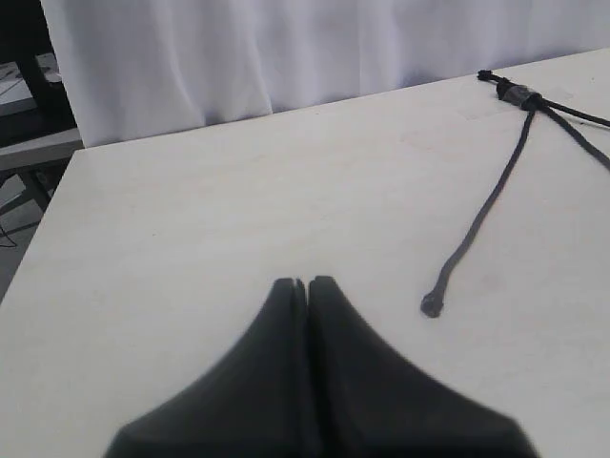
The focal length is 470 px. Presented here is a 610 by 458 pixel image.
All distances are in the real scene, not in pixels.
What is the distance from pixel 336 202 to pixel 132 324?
0.219 m

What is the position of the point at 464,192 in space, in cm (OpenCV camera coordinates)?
(15.8, -1.5, 46.0)

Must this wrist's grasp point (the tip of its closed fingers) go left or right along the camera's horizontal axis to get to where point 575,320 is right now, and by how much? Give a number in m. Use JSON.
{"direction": "right", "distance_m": 0.184}

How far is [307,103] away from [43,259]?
15.41 inches

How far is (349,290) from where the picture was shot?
0.371 metres

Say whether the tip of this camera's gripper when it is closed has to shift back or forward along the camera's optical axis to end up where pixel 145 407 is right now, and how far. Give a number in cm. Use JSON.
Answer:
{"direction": "forward", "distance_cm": 18.9}

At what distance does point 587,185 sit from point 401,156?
181mm

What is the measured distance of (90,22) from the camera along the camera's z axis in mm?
558

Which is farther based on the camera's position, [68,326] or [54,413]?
[68,326]

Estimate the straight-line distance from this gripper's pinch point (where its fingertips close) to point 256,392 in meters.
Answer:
0.054

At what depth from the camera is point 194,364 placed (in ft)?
1.088

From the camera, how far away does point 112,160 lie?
2.013ft

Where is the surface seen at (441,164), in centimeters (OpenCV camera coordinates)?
(14.9, -4.6, 50.6)

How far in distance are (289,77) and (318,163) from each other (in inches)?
6.79

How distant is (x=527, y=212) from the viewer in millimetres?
423

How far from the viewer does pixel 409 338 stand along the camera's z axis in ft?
1.072

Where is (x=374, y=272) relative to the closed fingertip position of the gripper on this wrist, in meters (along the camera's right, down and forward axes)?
(0.057, 0.021, 0.265)

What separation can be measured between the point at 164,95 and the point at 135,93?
1.40 inches

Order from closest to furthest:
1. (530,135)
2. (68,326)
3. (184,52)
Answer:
1. (68,326)
2. (530,135)
3. (184,52)

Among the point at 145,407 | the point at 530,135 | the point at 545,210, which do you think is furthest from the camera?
the point at 530,135

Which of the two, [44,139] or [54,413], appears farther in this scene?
[44,139]

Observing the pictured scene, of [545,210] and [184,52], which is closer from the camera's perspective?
[545,210]

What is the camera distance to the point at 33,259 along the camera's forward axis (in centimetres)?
45.8

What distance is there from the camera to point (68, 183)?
0.576 meters

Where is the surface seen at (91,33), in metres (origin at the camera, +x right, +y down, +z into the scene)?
(-0.253, -0.207, 0.565)

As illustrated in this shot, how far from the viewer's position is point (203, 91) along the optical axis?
2.073 ft

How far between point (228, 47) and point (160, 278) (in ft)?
1.080
